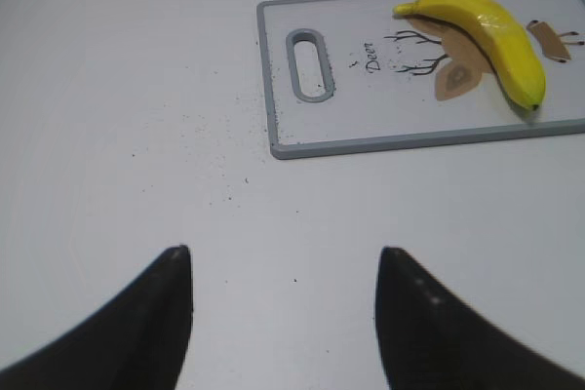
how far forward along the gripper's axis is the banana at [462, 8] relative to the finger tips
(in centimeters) Around 40 centimeters
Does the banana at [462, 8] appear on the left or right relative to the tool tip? Right
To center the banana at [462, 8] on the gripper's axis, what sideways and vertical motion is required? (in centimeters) Right: 18 centimeters; up: 4 centimeters
